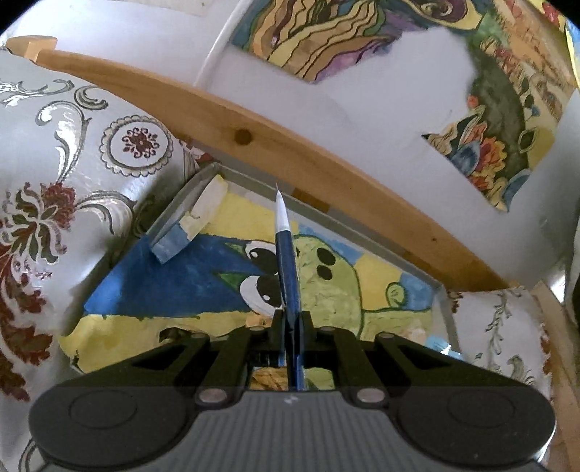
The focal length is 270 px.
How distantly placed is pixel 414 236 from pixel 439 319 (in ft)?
0.395

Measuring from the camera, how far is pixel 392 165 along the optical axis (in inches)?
14.02

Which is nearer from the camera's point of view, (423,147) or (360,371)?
(360,371)

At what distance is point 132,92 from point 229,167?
0.154 metres

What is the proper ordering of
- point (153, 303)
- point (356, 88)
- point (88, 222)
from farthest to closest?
point (356, 88), point (153, 303), point (88, 222)

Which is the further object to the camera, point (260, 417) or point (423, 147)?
point (423, 147)

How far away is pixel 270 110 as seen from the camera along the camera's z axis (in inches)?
12.45

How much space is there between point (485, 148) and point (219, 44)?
42.2 centimetres

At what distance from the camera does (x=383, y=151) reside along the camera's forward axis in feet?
1.132

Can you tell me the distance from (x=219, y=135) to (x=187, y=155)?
0.046m

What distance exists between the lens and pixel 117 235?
0.167 meters

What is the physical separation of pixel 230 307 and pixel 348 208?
0.187 metres

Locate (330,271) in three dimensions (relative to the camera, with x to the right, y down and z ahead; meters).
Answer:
(0.042, 0.021, 0.301)

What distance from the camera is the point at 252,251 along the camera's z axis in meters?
0.270

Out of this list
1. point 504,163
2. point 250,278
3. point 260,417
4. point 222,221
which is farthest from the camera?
point 504,163

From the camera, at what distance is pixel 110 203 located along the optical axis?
0.536ft

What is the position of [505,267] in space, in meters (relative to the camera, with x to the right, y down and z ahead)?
(0.472, 0.033, 0.456)

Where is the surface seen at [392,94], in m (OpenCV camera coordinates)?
(0.134, -0.211, 0.298)

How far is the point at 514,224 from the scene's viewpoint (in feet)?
1.309

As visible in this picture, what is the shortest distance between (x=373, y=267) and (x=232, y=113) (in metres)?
0.249

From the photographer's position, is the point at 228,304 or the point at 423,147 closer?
the point at 228,304

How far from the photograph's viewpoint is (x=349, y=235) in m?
0.330

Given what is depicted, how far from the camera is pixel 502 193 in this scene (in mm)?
366
